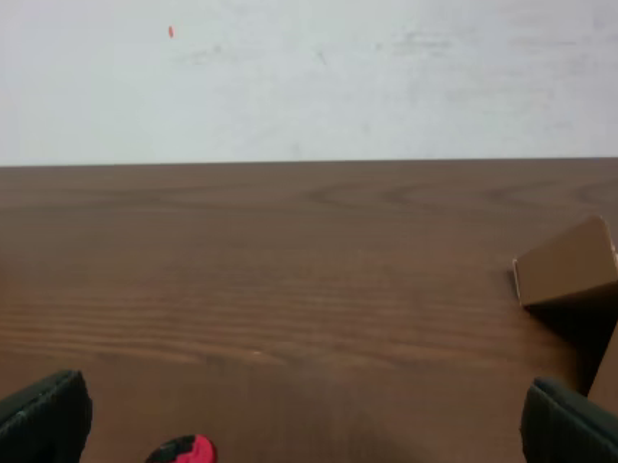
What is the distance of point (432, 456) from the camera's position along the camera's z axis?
259 millimetres

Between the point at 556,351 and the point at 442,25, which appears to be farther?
the point at 442,25

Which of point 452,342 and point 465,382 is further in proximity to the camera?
point 452,342

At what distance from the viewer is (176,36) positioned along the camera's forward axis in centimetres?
54.7

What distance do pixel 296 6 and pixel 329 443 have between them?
449mm

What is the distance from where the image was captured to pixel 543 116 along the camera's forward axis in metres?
0.562

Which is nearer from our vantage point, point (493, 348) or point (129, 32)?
point (493, 348)

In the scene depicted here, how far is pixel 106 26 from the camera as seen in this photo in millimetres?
546

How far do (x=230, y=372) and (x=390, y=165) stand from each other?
0.367 m

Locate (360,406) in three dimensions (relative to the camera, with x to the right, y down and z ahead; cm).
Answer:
(3.2, 10.8, 28.9)

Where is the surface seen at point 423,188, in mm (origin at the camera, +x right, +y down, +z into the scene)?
(130, -49, 536)

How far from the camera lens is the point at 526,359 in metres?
0.315

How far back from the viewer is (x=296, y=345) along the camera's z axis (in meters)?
0.335

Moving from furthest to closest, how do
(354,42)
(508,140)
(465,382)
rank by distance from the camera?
(508,140) → (354,42) → (465,382)

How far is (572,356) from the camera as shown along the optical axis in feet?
1.037

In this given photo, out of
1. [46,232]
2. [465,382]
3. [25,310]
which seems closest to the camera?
[465,382]

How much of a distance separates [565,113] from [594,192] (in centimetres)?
10.9

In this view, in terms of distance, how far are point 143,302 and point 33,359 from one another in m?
0.088

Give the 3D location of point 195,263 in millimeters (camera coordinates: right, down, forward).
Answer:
(-104, 29, 431)

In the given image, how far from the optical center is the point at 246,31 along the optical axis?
1.761ft

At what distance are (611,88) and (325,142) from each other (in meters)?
0.336

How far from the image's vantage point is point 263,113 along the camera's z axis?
58.7cm
